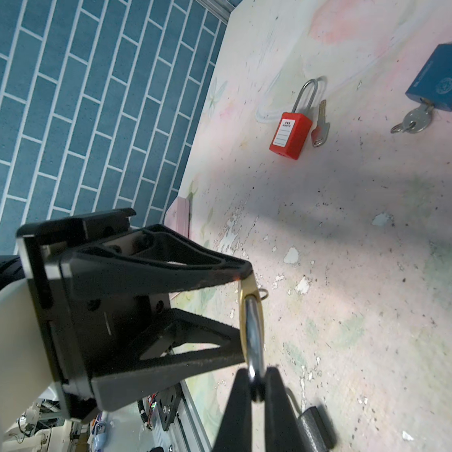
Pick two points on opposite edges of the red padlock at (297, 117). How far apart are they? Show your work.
Actual size: about 10.4 cm
Endpoints: (283, 155), (313, 79)
Apparent size = sqrt((313 - 283)^2 + (155 - 79)^2) = 82 px
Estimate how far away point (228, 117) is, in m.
0.516
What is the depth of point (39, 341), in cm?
12.4
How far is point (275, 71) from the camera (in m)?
0.402
